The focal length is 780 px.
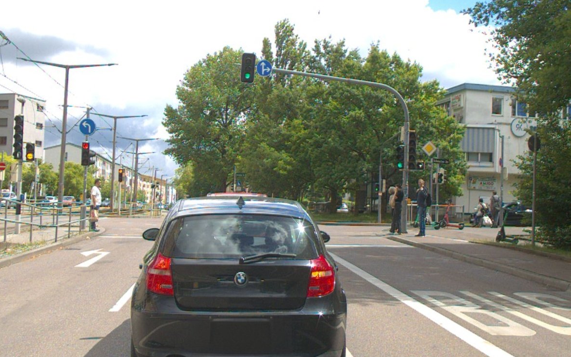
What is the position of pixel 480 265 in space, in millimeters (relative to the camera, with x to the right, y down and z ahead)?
(4238, 1799, 17206)

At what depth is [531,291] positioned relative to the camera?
12.7 metres

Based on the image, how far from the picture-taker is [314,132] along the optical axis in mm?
64756

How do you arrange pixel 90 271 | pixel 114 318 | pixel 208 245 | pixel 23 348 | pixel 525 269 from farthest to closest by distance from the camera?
pixel 525 269 → pixel 90 271 → pixel 114 318 → pixel 23 348 → pixel 208 245

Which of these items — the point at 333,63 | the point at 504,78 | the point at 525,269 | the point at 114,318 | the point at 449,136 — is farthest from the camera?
the point at 333,63

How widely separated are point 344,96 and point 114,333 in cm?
5011

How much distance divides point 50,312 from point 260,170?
198 feet

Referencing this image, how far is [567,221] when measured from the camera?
861 inches

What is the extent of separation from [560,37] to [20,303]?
36.5 feet

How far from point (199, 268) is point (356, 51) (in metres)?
69.5

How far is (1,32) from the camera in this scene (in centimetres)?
2865

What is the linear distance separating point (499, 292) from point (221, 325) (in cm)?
792

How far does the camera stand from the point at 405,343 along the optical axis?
26.0 ft

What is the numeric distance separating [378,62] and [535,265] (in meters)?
43.9

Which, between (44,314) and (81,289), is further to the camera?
(81,289)

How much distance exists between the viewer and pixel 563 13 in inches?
641

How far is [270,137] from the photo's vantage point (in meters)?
77.4

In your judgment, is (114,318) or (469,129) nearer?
(114,318)

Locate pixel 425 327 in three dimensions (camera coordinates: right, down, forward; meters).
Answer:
(1.59, 1.61, 8.93)

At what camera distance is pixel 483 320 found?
9.44 meters

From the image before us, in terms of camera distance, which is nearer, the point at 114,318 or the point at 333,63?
the point at 114,318

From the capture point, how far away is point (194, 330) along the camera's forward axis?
18.3 ft

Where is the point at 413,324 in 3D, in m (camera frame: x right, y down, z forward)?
(1.48, 1.61, 9.10)
